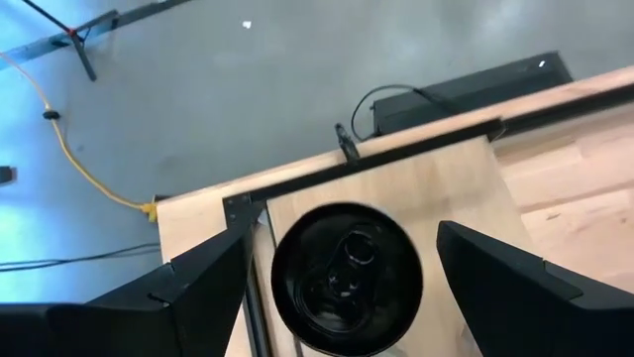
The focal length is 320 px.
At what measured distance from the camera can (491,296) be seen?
7.9cm

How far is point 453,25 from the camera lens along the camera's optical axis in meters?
1.368

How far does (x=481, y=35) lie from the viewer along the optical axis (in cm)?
133.8

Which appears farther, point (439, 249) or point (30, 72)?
point (30, 72)

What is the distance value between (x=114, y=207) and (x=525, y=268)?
1.729 meters

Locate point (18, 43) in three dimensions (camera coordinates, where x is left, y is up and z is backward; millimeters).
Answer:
(1675, 769, -1773)

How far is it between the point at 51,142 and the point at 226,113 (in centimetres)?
95.3

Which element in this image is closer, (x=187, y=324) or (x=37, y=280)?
(x=187, y=324)

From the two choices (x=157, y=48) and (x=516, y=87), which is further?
(x=157, y=48)

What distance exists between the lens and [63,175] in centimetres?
156.2

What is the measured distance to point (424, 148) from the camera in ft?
0.894

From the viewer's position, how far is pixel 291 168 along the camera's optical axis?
0.438 m

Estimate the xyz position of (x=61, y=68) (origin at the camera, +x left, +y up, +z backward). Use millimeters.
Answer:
(1369, 598, -1689)

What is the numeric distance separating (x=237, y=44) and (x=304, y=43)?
332mm

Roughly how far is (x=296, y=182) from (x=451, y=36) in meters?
1.376

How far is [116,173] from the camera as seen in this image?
1.514 metres

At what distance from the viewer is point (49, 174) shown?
157.8 cm
